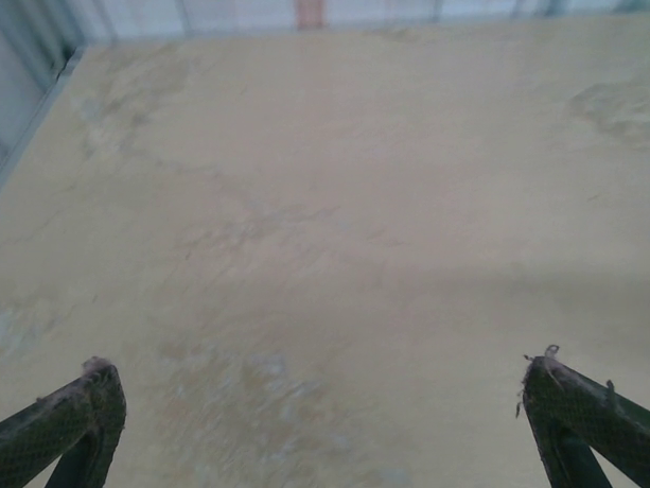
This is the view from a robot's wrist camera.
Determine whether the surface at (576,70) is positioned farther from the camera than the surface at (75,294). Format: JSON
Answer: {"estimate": true}
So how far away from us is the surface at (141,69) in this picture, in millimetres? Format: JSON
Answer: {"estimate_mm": 400}
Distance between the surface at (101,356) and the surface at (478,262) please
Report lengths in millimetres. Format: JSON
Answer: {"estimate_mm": 226}
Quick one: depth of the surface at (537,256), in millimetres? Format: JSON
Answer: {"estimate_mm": 254}
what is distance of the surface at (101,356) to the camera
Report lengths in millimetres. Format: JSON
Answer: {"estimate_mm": 228}
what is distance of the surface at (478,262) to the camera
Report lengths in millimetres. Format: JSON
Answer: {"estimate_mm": 253}
